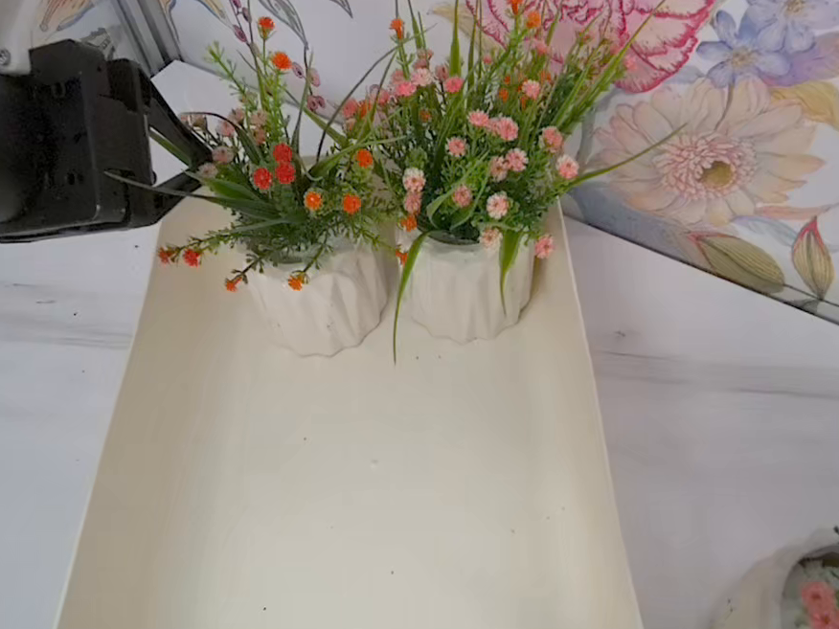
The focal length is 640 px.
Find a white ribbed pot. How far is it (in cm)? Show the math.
Position in the image: (321, 317)
Edge pixels: (266, 321), (387, 283)
Size in pixels = sqrt((387 - 266)**2 + (321 - 283)**2) = 127 px
Actual size ~ 8.1 cm
Distance = focal length * actual size / size in pixels = 640 * 8.1 / 127 = 40.8 cm
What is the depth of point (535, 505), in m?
0.373
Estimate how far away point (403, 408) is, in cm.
41.3
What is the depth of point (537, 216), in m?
0.324
